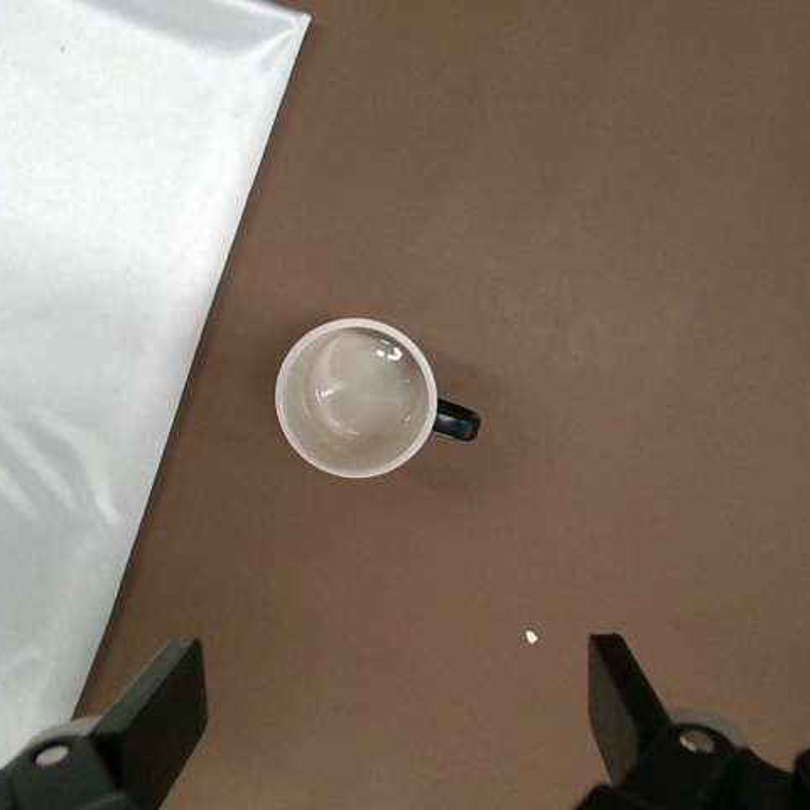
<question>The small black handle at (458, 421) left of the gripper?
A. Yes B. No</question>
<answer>B. No</answer>
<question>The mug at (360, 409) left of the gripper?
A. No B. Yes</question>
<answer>B. Yes</answer>
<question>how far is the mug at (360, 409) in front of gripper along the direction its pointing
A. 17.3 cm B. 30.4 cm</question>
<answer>B. 30.4 cm</answer>
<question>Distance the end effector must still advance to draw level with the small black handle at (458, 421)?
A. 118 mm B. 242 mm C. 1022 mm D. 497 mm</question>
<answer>B. 242 mm</answer>
